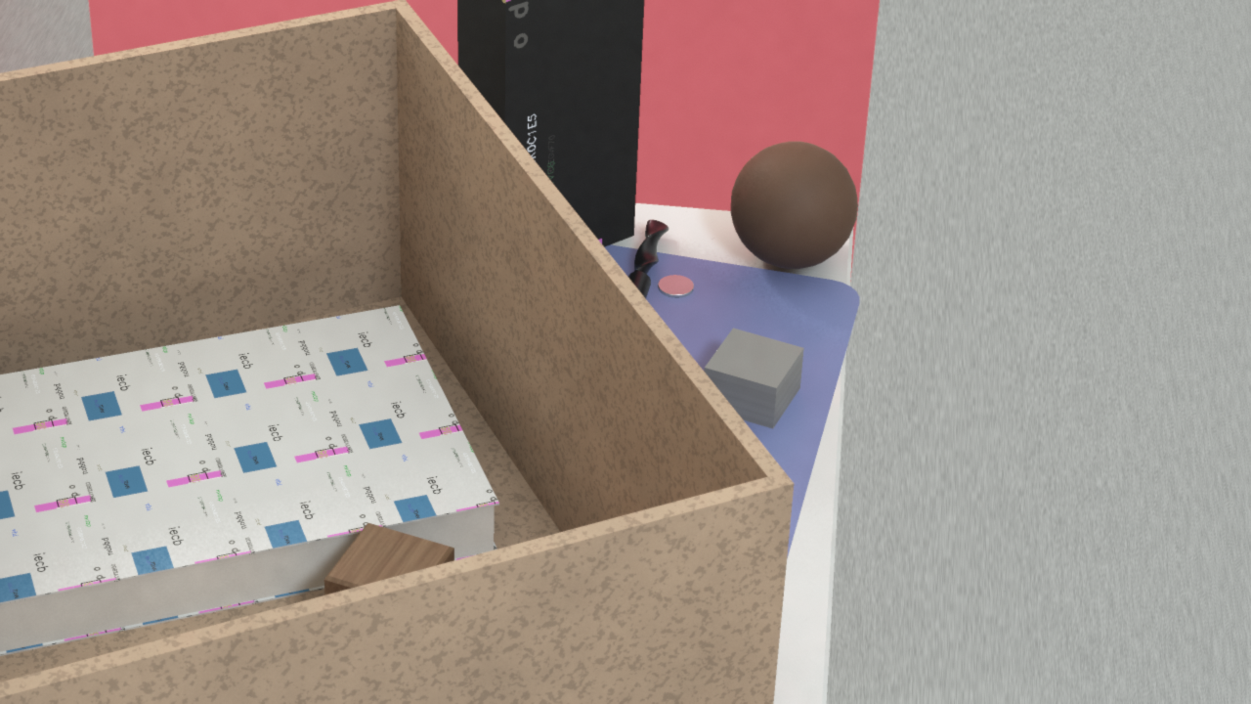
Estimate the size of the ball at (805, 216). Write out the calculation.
Real size ~ 6.6 cm
Opposite edges: (749, 160), (839, 250)
Size in the image = sqrt((839 - 749)**2 + (250 - 160)**2) = 127 px
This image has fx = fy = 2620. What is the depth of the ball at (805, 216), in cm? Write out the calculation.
Distance = focal length * real size / size in the image = 2620 * 6.6 / 127 = 136.2 cm
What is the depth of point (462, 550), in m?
1.178
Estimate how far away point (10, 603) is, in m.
1.106
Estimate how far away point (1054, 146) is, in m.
2.792
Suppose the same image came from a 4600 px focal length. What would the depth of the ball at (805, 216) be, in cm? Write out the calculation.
Distance = focal length * real size / size in the image = 4600 * 6.6 / 127 = 239.1 cm
